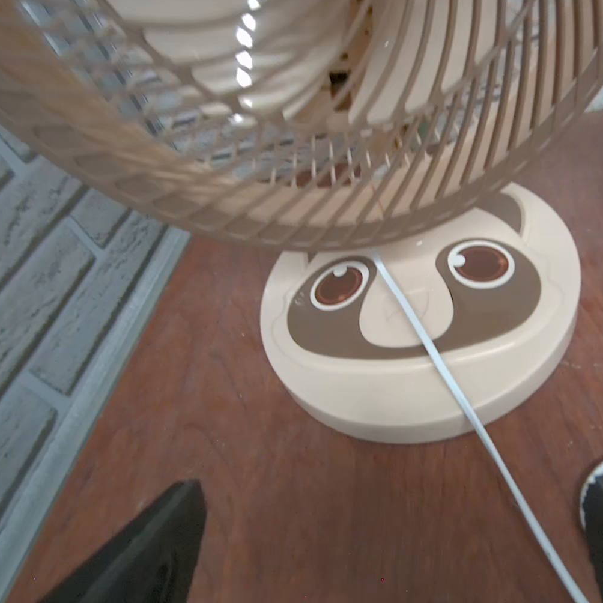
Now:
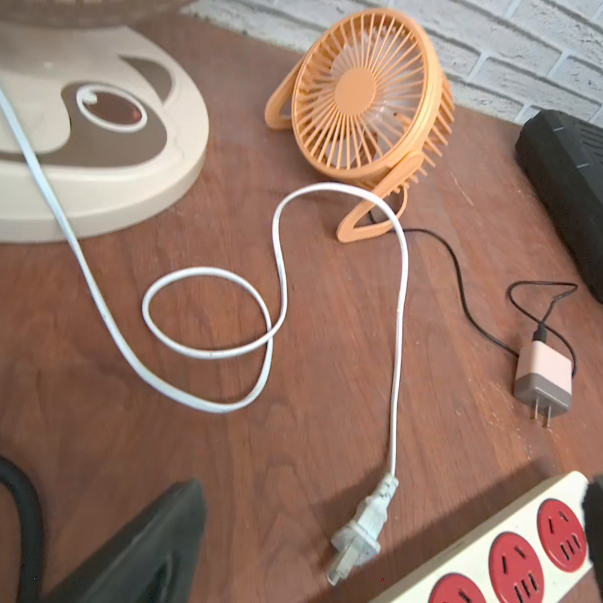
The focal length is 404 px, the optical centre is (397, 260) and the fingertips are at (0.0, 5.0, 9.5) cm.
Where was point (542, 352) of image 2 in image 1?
out of view
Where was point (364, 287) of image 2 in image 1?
out of view
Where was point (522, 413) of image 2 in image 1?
out of view
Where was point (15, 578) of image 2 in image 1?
out of view
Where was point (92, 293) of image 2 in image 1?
[519, 504]
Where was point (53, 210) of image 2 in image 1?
[460, 402]
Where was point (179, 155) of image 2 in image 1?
[559, 294]
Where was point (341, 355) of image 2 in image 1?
out of view
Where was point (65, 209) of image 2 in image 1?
[470, 399]
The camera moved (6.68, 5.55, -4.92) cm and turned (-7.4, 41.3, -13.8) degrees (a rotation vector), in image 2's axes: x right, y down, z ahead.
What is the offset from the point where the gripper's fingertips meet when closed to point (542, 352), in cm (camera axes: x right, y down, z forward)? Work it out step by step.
In image 1: out of view, so can't triangulate
Depth by eye: about 32.9 cm
Right of the camera: about 11.8 cm
Down from the camera: about 7.0 cm
Offset = (right, down, depth) - fingertips = (11.8, 7.0, 32.9) - (0.0, 5.0, 9.5) = (11.8, 2.0, 23.4) cm
Would closing now pinch that exact spot? no
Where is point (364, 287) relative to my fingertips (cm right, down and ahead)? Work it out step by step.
In image 1: out of view, so can't triangulate
Depth by eye: about 31.6 cm
Right of the camera: about -2.6 cm
Down from the camera: about 1.9 cm
Offset = (right, down, depth) - fingertips = (-2.6, 1.9, 31.6) - (0.0, 5.0, 9.5) = (-2.6, -3.1, 22.1) cm
Would closing now pinch that exact spot? no
